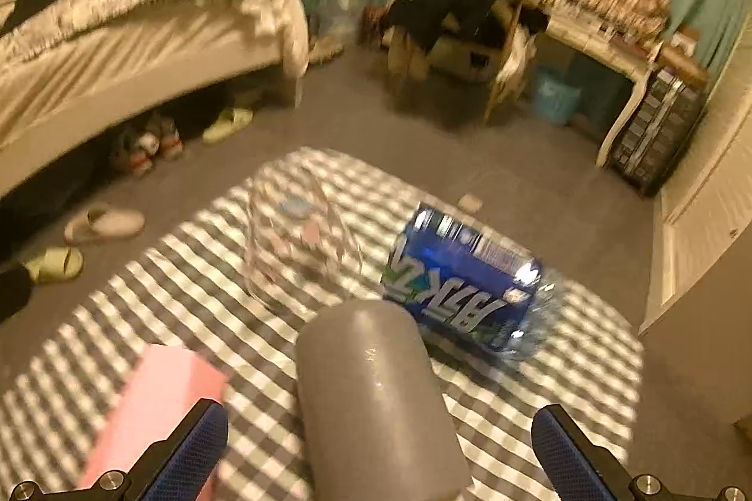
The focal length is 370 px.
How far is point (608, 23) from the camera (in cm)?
125.3
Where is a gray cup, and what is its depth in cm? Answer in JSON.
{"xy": [382, 447], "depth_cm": 13.2}
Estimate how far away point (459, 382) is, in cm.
22.8
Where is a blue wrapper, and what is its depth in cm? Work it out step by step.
Position in the image: (452, 276)
Endpoints: (393, 248), (527, 312)
Size in the image = √((527 − 393)² + (312 − 248)²) = 148 px
Actual size ≈ 8.6 cm
Distance from the camera = focal length × actual size ÷ size in the image = 370 × 8.6 ÷ 148 = 21.5 cm
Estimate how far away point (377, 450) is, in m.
0.131
